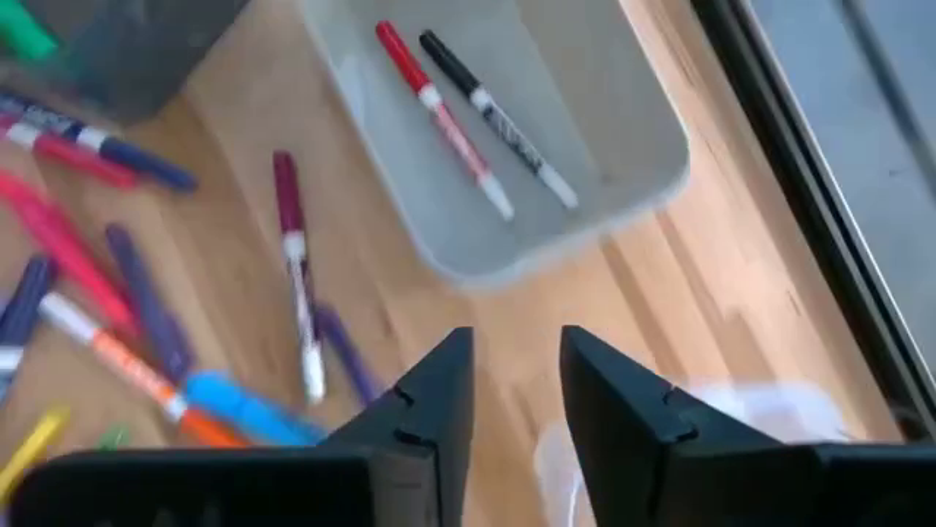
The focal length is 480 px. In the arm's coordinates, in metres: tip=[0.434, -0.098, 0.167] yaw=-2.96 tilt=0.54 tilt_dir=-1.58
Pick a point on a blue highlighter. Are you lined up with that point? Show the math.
Blue highlighter: pixel (239, 407)
Spot straight below the gripper: (461, 345)
Gap right in the image ≈ -0.112 m
Gap up in the image ≈ -0.031 m
Image right, in the arm's axes = (cos(yaw), sin(yaw)) = (cos(-2.96), sin(-2.96)) = (-0.984, -0.181)
Image up, in the arm's axes = (-sin(yaw), cos(yaw)) = (0.181, -0.984)
Move = gap right × image right + gap up × image up = -0.112 × (-0.984, -0.181) + (-0.031) × (0.181, -0.984) = (0.105, 0.051) m
New position = tip + move = (0.434, -0.098) + (0.105, 0.051) = (0.539, -0.047) m
Length of the move = √(0.105² + 0.051²) = 0.117 m
Lined up (within 0.02 m)? 0.117 ≥ 0.02, so no
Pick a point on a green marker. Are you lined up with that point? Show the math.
Green marker: pixel (24, 35)
Spot straight below the gripper: (461, 345)
Gap right in the image ≈ -0.221 m
Gap up in the image ≈ 0.149 m
Image right, in the arm's axes = (cos(yaw), sin(yaw)) = (cos(-2.96), sin(-2.96)) = (-0.984, -0.181)
Image up, in the arm's axes = (-sin(yaw), cos(yaw)) = (0.181, -0.984)
Move = gap right × image right + gap up × image up = -0.221 × (-0.984, -0.181) + 0.149 × (0.181, -0.984) = (0.244, -0.107) m
New position = tip + move = (0.434, -0.098) + (0.244, -0.107) = (0.678, -0.205) m
Length of the move = √(0.244² + (-0.107)²) = 0.266 m
Lined up (within 0.02 m)? 0.266 ≥ 0.02, so no
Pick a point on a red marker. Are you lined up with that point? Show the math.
Red marker: pixel (424, 88)
Spot straight below the gripper: (461, 345)
Gap right in the image ≈ -0.023 m
Gap up in the image ≈ 0.144 m
Image right, in the arm's axes = (cos(yaw), sin(yaw)) = (cos(-2.96), sin(-2.96)) = (-0.984, -0.181)
Image up, in the arm's axes = (-sin(yaw), cos(yaw)) = (0.181, -0.984)
Move = gap right × image right + gap up × image up = -0.023 × (-0.984, -0.181) + 0.144 × (0.181, -0.984) = (0.049, -0.138) m
New position = tip + move = (0.434, -0.098) + (0.049, -0.138) = (0.483, -0.236) m
Length of the move = √(0.049² + (-0.138)²) = 0.146 m
Lined up (within 0.02 m)? 0.146 ≥ 0.02, so no
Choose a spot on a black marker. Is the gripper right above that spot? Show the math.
Black marker: pixel (457, 70)
Spot straight below the gripper: (461, 345)
Gap right in the image ≈ -0.006 m
Gap up in the image ≈ 0.157 m
Image right, in the arm's axes = (cos(yaw), sin(yaw)) = (cos(-2.96), sin(-2.96)) = (-0.984, -0.181)
Image up, in the arm's axes = (-sin(yaw), cos(yaw)) = (0.181, -0.984)
Move = gap right × image right + gap up × image up = -0.006 × (-0.984, -0.181) + 0.157 × (0.181, -0.984) = (0.034, -0.153) m
New position = tip + move = (0.434, -0.098) + (0.034, -0.153) = (0.468, -0.251) m
Length of the move = √(0.034² + (-0.153)²) = 0.157 m
Lined up (within 0.02 m)? 0.157 ≥ 0.02, so no
